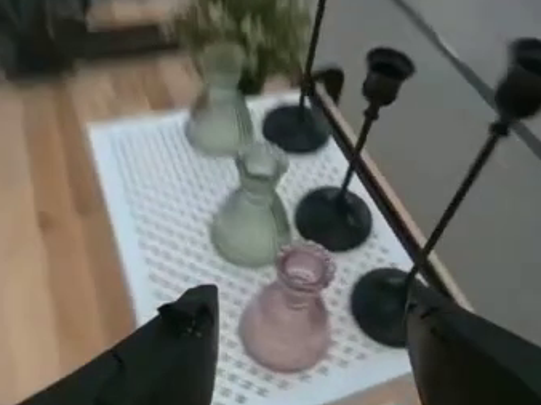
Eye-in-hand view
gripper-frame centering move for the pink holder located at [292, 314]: 0.8 cm right, 13.2 cm down
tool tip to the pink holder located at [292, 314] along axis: 22.0 cm
